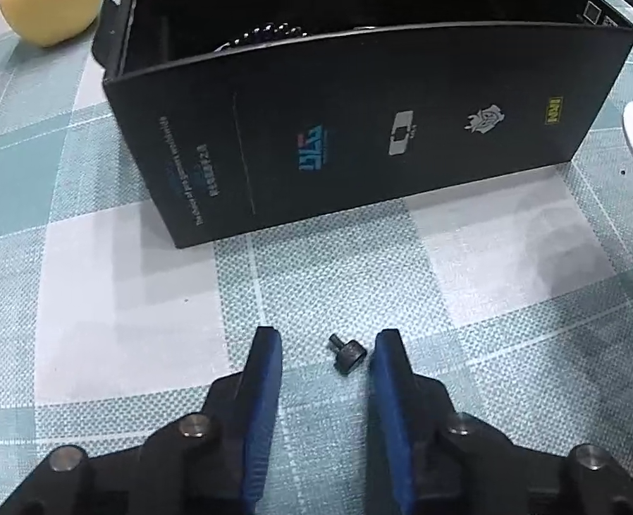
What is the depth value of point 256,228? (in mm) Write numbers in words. One hundred forty-eight millimetres.
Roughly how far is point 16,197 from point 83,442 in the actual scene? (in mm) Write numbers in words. One hundred fifteen millimetres.
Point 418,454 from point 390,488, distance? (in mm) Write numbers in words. Forty-one millimetres.
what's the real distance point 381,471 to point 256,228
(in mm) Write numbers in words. Eighty-eight millimetres.
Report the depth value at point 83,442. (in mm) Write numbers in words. One hundred eleven millimetres.
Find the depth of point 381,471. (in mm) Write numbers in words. One hundred ten millimetres.
